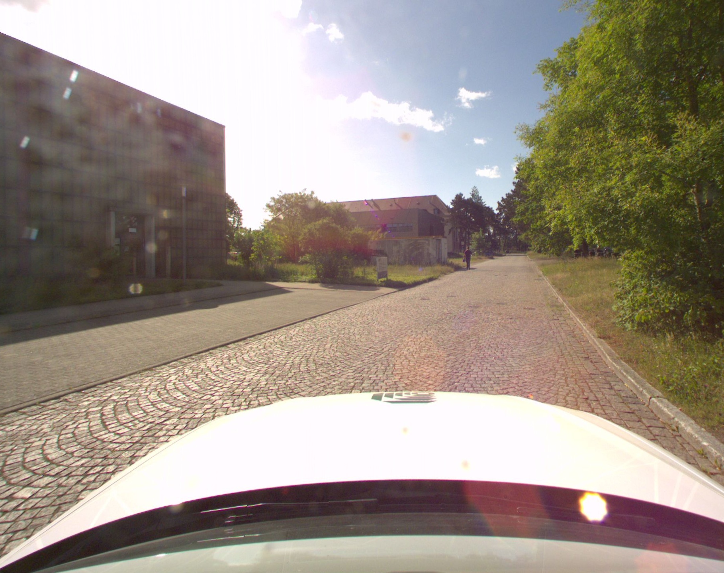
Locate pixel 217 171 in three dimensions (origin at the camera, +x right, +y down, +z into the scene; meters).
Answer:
(-9.70, -7.84, 26.76)

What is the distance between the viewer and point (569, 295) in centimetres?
1127

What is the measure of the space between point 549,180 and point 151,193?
21971 mm

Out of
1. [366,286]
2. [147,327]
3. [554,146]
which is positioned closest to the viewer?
[554,146]

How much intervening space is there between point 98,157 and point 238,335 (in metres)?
17.8

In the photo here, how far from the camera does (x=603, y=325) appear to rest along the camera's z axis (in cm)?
644

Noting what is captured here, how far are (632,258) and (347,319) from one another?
5.95m

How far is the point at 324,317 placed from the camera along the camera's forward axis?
9384 millimetres

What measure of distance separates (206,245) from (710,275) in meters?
26.1

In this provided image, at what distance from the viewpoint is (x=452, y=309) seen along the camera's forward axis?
9.61 metres

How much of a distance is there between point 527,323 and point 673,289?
113 inches

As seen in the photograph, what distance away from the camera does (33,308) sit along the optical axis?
36.3 ft

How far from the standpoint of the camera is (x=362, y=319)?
28.6 ft

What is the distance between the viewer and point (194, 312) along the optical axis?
397 inches

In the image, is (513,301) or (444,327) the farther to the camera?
(513,301)

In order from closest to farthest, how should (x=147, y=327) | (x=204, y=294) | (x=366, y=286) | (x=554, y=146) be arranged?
(x=554, y=146) < (x=147, y=327) < (x=204, y=294) < (x=366, y=286)

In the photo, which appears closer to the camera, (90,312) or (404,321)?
(404,321)

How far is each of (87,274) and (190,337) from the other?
37.9 feet

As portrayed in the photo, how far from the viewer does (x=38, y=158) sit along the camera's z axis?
17.5 meters

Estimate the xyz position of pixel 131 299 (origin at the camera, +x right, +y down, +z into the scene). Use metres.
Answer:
(-6.92, 0.32, 12.57)

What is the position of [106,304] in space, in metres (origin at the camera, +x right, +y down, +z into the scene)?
(-7.08, 0.41, 11.69)

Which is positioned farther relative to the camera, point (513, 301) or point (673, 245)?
point (513, 301)

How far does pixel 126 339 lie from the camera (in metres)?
7.29
